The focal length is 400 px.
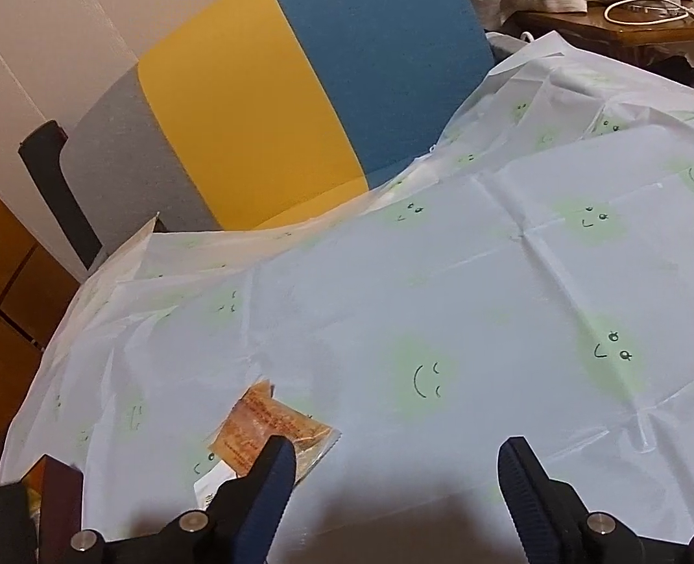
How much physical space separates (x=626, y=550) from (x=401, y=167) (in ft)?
2.786

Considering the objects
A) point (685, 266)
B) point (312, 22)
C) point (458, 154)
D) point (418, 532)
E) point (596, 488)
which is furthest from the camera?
point (312, 22)

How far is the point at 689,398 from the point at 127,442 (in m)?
0.475

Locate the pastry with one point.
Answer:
[263, 426]

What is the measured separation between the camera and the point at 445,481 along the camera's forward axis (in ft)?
0.643

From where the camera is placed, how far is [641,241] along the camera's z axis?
0.777 ft

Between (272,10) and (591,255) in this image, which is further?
(272,10)

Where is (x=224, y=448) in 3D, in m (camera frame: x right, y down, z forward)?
(-0.090, 0.114, 0.257)

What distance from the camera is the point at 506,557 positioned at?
0.151 metres

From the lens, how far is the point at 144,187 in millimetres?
916

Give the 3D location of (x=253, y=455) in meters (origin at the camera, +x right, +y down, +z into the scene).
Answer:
(-0.065, 0.114, 0.246)

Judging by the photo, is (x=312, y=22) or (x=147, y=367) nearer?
(x=147, y=367)

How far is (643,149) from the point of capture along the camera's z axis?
0.986 feet

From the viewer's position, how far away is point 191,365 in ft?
1.228

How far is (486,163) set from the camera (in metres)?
0.564

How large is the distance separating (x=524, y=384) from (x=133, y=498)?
34.4cm

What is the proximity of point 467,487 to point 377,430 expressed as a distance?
0.231 ft

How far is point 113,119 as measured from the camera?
2.753 feet
